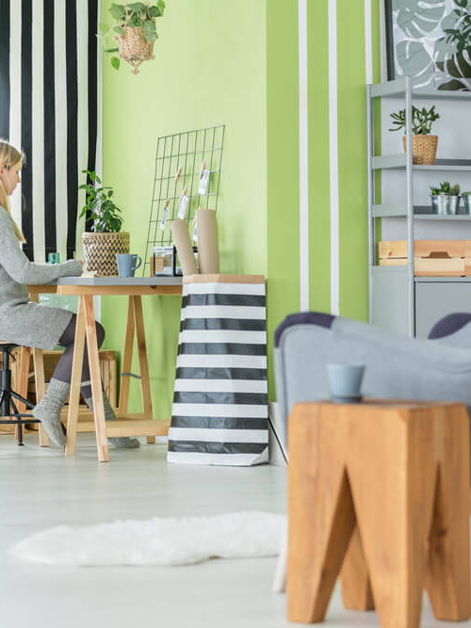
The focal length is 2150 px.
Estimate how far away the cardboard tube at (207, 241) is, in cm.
934.7
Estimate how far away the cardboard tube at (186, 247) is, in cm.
940.9
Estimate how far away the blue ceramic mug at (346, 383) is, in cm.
388.4
